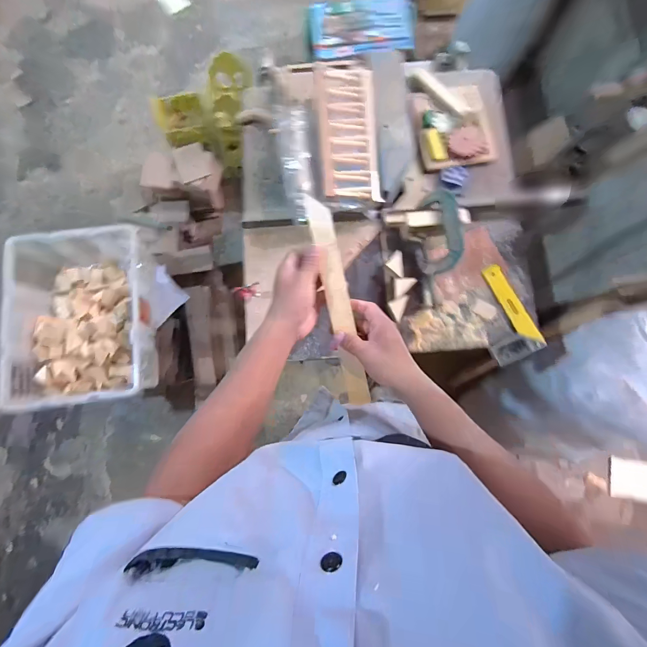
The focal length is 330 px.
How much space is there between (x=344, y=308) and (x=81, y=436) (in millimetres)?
1496

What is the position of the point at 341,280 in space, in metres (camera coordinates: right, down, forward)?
(0.027, -0.063, 0.483)

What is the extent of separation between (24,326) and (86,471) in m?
0.782

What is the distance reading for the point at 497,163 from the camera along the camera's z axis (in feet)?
2.452

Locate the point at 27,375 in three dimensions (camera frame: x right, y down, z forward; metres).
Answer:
(-0.845, 0.147, 0.937)

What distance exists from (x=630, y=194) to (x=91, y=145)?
80.75 inches

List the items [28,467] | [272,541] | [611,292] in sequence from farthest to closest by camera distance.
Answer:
[28,467]
[611,292]
[272,541]

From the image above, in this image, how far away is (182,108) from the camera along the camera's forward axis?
131.5cm

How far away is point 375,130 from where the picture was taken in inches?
26.21

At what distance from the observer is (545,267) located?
0.919 m

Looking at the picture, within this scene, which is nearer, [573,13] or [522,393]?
[522,393]

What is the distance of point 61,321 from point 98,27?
150.1 cm

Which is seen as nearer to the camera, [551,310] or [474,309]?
[474,309]

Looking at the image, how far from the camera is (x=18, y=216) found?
59.47 inches

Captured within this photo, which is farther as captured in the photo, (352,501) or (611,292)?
(611,292)

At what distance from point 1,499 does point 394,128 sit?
1988 millimetres

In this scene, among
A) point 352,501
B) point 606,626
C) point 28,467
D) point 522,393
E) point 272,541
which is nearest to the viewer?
point 606,626

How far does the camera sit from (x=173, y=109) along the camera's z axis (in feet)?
4.260

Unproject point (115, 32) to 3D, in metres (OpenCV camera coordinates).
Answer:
(-0.962, -1.348, 1.519)

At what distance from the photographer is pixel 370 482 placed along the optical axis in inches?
10.79

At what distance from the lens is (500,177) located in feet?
2.467

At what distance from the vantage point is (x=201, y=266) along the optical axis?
1254 mm

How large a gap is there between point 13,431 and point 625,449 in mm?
2487
